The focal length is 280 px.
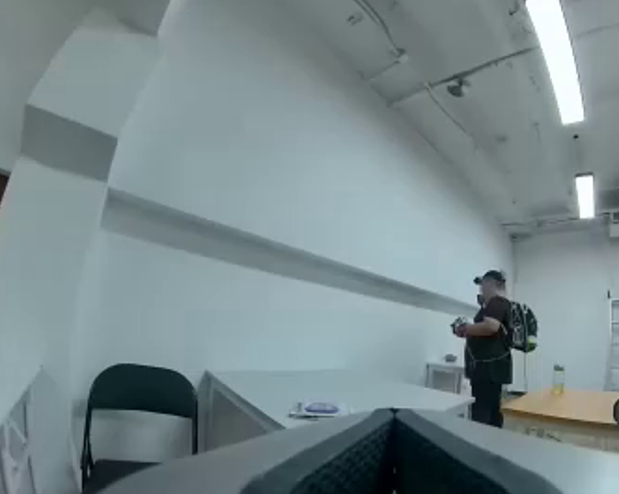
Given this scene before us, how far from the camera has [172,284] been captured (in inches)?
52.52

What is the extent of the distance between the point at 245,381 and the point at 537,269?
4689 mm

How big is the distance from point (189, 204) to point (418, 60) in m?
1.94

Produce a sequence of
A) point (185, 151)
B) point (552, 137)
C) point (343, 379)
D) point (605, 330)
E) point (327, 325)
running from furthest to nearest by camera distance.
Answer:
point (605, 330)
point (552, 137)
point (327, 325)
point (343, 379)
point (185, 151)

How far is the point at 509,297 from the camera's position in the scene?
3714mm

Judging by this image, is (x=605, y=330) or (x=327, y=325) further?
(x=605, y=330)

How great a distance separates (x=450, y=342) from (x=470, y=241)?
4.091 feet

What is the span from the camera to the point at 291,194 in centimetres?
160.9

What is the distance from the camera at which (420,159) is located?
2483mm

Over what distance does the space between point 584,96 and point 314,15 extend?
2.44m

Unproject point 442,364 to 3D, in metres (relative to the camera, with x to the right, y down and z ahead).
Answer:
(1.232, 1.135, 2.322)

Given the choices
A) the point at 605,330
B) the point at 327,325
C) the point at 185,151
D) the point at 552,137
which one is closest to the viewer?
the point at 185,151

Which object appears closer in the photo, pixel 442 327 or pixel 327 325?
pixel 327 325

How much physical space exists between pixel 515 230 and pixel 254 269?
4.37 m

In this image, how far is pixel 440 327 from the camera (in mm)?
2598

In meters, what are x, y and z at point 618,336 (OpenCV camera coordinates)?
(4.259, 1.228, 2.295)

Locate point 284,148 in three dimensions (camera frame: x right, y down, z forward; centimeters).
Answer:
(-15.5, -55.8, 161.0)

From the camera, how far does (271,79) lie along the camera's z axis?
159.5cm

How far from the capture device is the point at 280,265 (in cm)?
167.5

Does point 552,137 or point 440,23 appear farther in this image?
point 552,137

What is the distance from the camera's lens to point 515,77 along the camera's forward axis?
70.92 inches

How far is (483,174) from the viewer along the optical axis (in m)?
2.88

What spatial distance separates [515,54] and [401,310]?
2.17 meters
